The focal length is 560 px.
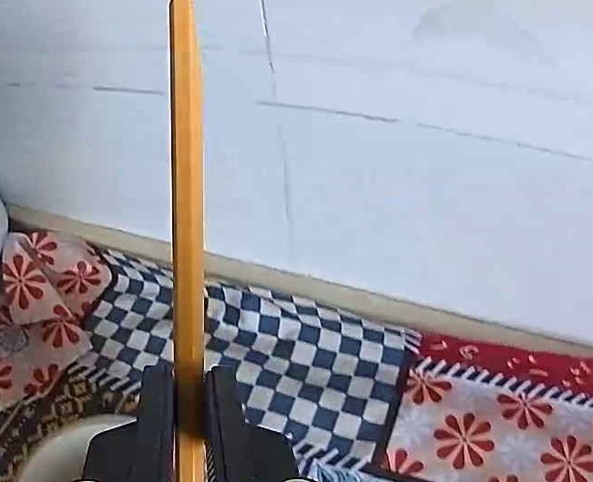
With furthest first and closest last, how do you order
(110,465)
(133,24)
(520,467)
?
(520,467) → (133,24) → (110,465)

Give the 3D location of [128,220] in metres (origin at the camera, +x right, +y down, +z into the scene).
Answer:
(-0.126, -0.015, 0.409)

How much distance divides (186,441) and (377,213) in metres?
0.224

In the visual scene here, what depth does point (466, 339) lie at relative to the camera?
1.083 ft

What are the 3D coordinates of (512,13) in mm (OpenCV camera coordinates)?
(96, -95, 215)

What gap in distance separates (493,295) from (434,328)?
0.137ft

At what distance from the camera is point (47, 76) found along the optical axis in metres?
0.333

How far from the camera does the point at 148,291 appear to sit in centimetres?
42.8

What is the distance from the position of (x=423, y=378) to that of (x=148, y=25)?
27.8 cm

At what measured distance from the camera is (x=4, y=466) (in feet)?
1.050

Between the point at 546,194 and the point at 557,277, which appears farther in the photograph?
the point at 557,277

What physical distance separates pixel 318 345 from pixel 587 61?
253mm

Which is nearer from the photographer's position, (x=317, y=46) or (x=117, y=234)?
(x=317, y=46)

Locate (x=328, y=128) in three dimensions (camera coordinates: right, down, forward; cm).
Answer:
(1.8, -5.9, 29.1)

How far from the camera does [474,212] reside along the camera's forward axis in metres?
0.293

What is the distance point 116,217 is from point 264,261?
123 mm

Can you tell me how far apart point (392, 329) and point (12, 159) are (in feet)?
1.049

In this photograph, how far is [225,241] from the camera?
382 mm

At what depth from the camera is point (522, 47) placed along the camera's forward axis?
0.224 meters

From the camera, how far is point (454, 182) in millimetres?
286

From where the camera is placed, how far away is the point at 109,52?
0.304 meters

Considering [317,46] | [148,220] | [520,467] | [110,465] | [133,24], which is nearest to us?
[110,465]
